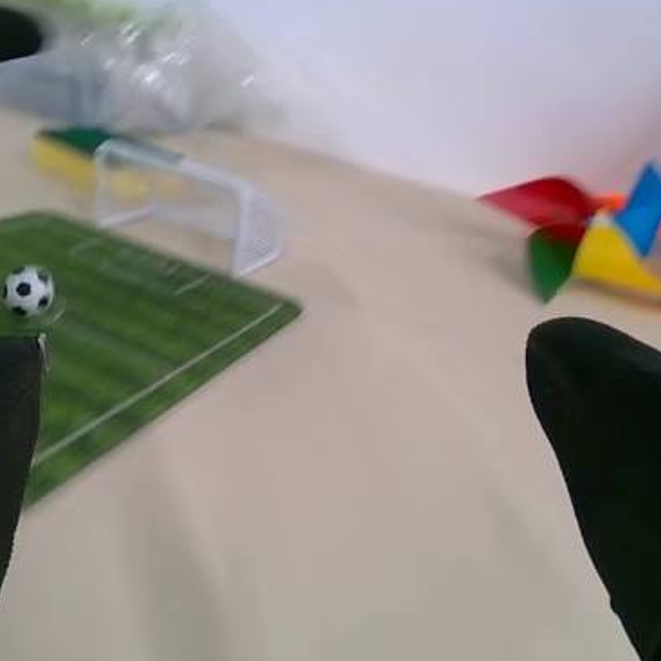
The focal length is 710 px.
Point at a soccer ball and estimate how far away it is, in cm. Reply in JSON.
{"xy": [29, 289], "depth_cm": 33.6}
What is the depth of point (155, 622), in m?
0.191
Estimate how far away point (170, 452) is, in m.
0.262
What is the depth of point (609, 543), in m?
0.082
